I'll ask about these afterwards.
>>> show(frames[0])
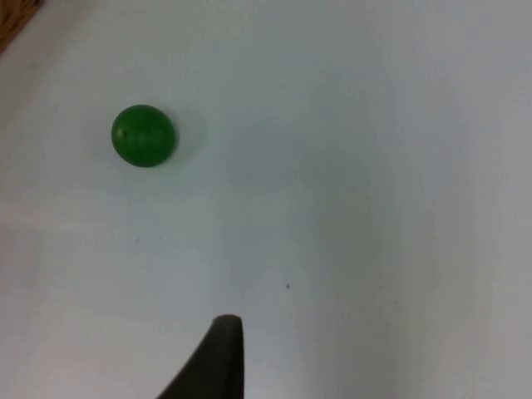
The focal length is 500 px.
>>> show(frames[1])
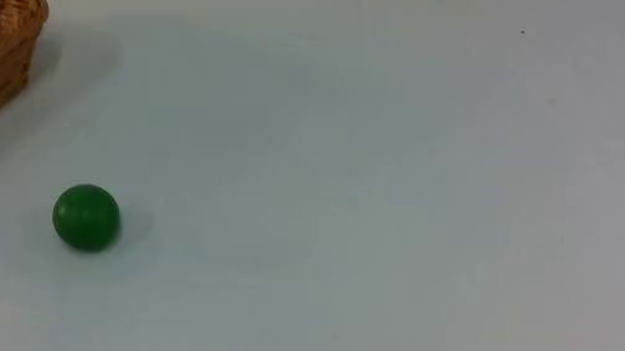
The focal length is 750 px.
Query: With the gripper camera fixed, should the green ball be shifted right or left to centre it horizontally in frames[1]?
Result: right
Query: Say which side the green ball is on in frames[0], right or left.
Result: left
